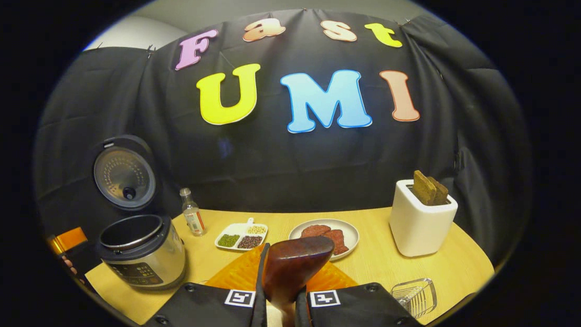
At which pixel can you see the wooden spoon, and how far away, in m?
(293, 265), 0.059 m

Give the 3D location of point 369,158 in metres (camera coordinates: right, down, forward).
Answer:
(0.348, -0.031, 0.680)

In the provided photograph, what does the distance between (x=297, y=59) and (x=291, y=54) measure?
44 millimetres

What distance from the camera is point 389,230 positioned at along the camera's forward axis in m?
0.45

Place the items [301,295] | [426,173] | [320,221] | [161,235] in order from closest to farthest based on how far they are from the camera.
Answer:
1. [301,295]
2. [161,235]
3. [320,221]
4. [426,173]

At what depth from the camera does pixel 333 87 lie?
0.65m

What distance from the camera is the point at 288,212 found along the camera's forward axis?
74.1 centimetres

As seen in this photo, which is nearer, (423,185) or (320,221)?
(423,185)

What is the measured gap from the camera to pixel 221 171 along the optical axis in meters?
0.73

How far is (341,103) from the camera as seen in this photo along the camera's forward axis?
0.66 meters

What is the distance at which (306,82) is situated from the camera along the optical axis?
65.6cm

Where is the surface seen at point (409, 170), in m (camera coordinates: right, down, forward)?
(0.583, 0.025, 0.674)

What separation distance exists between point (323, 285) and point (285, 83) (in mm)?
762

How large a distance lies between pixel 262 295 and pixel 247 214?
27.44 inches

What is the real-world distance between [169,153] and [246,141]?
44.4 centimetres

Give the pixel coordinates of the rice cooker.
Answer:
[143, 252]

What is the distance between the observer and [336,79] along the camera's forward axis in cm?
64.5

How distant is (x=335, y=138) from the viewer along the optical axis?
0.68m

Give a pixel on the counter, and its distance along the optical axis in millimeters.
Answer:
[380, 260], 321 millimeters

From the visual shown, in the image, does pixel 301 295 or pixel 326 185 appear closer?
pixel 301 295
